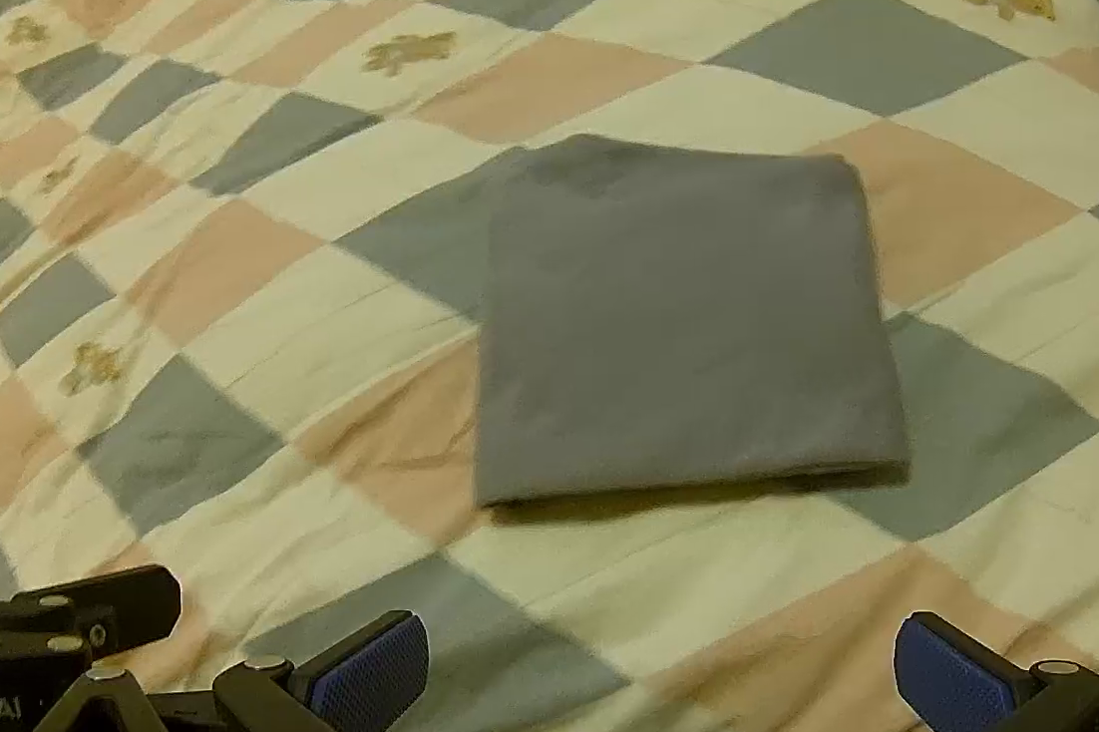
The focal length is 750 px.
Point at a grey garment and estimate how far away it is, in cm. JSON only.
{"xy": [683, 330], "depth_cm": 37.3}
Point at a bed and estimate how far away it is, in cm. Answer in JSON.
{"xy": [1011, 553], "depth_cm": 33.3}
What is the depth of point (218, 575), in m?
0.397
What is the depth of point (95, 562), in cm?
42.2
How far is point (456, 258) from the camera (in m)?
0.440
